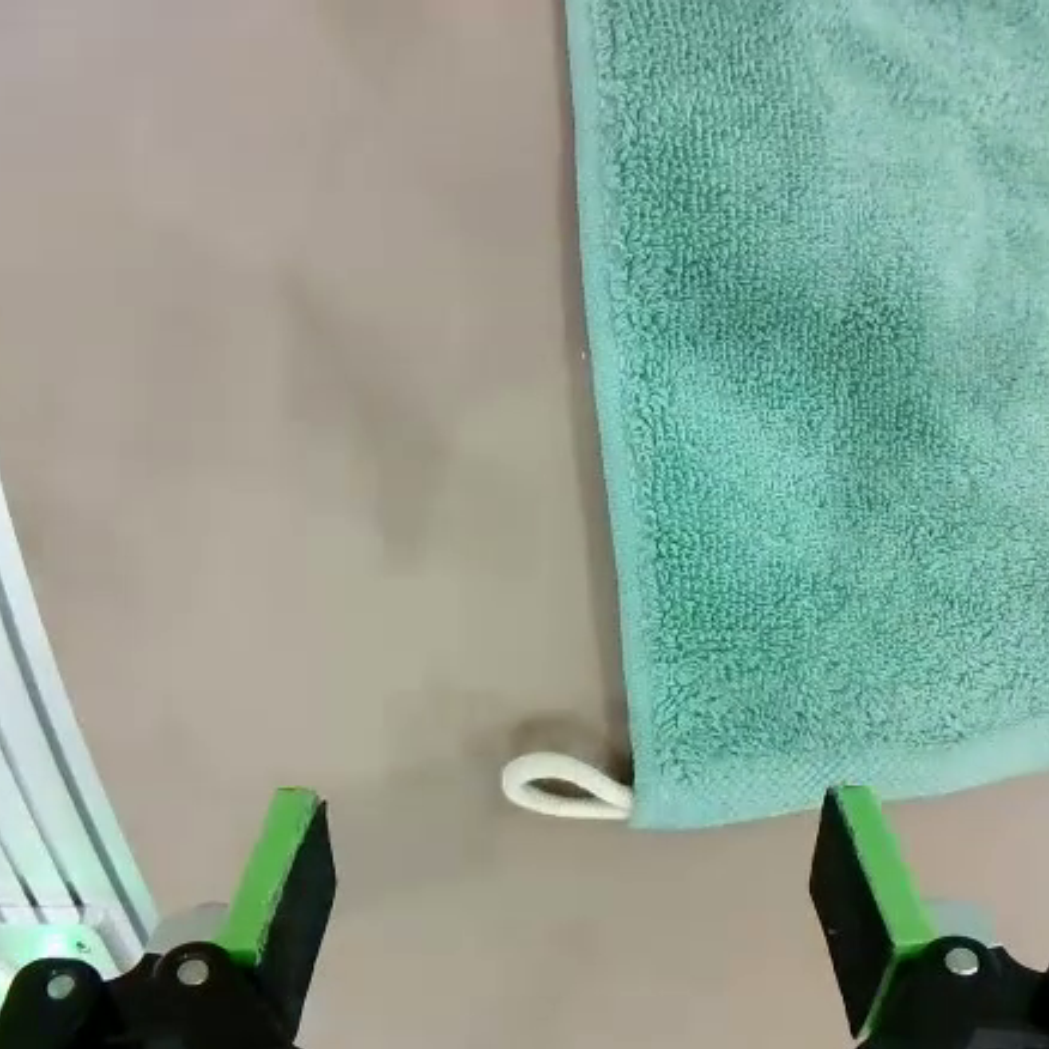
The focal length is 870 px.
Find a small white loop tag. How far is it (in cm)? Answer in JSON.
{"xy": [566, 786], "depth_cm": 20.3}
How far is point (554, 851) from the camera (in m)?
0.21
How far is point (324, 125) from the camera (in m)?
0.15
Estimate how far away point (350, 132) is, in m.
0.15
